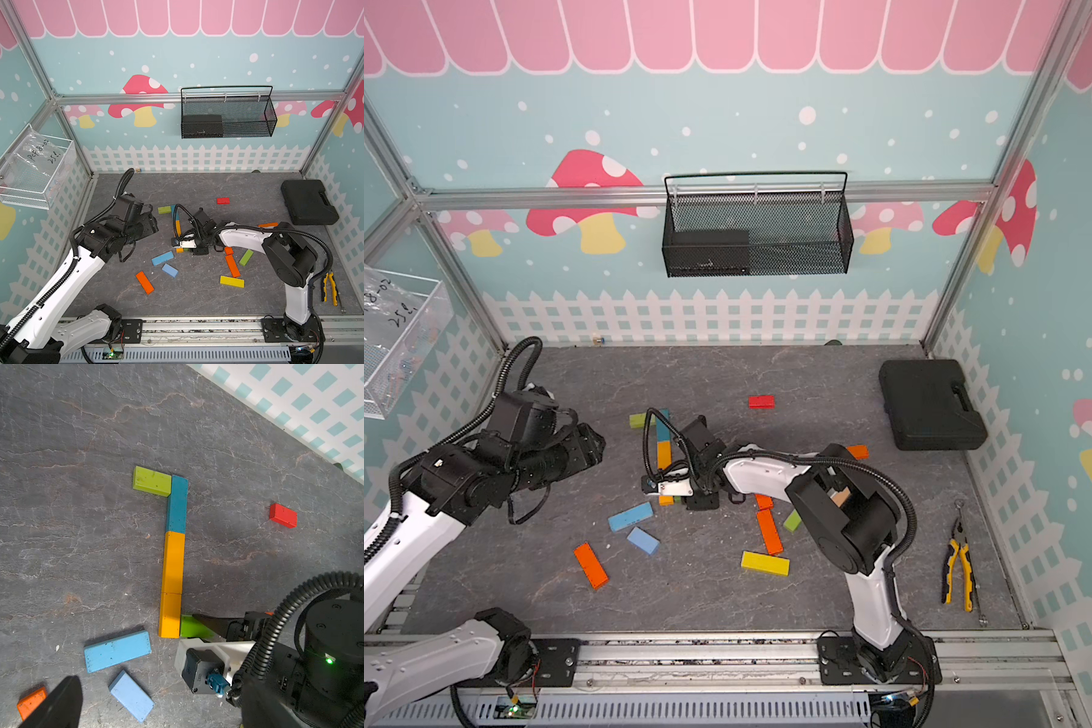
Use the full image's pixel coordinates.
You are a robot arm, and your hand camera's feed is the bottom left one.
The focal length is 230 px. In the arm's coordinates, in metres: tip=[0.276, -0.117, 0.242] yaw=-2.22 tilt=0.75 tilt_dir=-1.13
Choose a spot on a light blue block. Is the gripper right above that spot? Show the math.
Light blue block: pixel (131, 696)
Going straight down, the gripper lands at: (91, 632)
Gap right in the picture ≈ 0.052 m
Gap up in the picture ≈ -0.077 m
Picture right, in the arm's axes = (cos(yaw), sin(yaw)) = (cos(-2.22), sin(-2.22)) = (-0.605, -0.797)
Picture up, in the arm's axes = (-sin(yaw), cos(yaw)) = (0.797, -0.605)
Move = gap right · picture right + gap up · picture up = 0.052 · (-0.605, -0.797) + (-0.077) · (0.797, -0.605) = (-0.093, 0.005) m
New position = tip + move = (0.276, -0.117) + (-0.093, 0.005) = (0.183, -0.112) m
Distance to move = √((-0.093)² + 0.005²) = 0.093 m
Lined up (within 0.02 m)? 0.093 ≥ 0.02, so no
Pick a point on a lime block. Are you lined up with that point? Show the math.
Lime block: pixel (151, 480)
Going straight down, the gripper lands at: (91, 632)
Gap right in the picture ≈ 0.078 m
Gap up in the picture ≈ 0.212 m
Picture right, in the arm's axes = (cos(yaw), sin(yaw)) = (cos(-2.22), sin(-2.22)) = (-0.605, -0.797)
Picture up, in the arm's axes = (-sin(yaw), cos(yaw)) = (0.797, -0.605)
Move = gap right · picture right + gap up · picture up = 0.078 · (-0.605, -0.797) + 0.212 · (0.797, -0.605) = (0.122, -0.190) m
New position = tip + move = (0.276, -0.117) + (0.122, -0.190) = (0.398, -0.307) m
Distance to move = √(0.122² + (-0.190)²) = 0.226 m
Lined up (within 0.02 m)? 0.226 ≥ 0.02, so no
